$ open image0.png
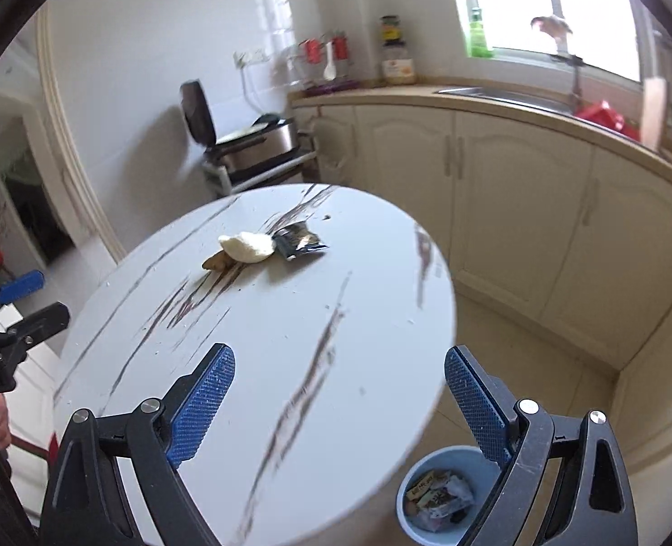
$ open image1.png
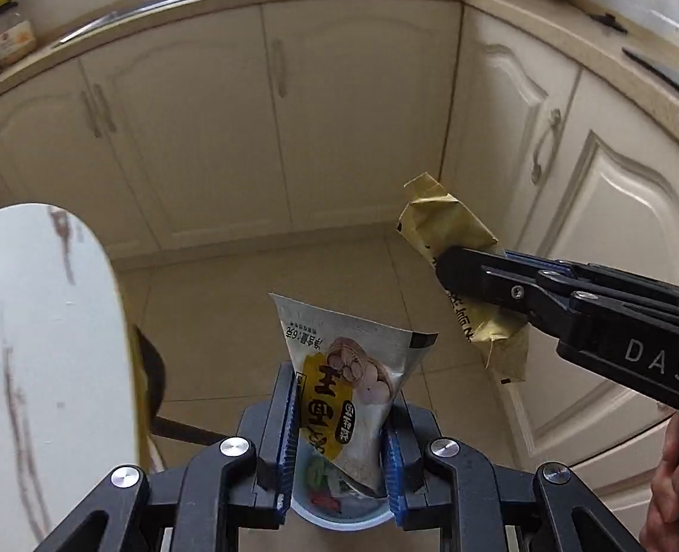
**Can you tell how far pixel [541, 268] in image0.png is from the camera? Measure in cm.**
Pixel [541, 268] in image0.png appears at a camera distance of 72 cm.

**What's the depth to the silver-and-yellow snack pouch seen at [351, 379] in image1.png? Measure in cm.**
Measured from the camera, the silver-and-yellow snack pouch seen at [351, 379] in image1.png is 9 cm away.

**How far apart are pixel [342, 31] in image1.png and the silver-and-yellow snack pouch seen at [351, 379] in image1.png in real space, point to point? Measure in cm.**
Taking depth into account, pixel [342, 31] in image1.png and the silver-and-yellow snack pouch seen at [351, 379] in image1.png are 79 cm apart.

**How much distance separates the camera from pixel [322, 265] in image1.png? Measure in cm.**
The distance between the camera and pixel [322, 265] in image1.png comes out to 115 cm.

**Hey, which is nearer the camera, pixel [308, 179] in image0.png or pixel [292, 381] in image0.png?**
Looking at pixel [308, 179] in image0.png and pixel [292, 381] in image0.png, the camera sits closer to pixel [292, 381] in image0.png.

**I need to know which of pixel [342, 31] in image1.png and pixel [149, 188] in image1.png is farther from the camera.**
Between pixel [342, 31] in image1.png and pixel [149, 188] in image1.png, the object deeper in the scene is pixel [149, 188] in image1.png.

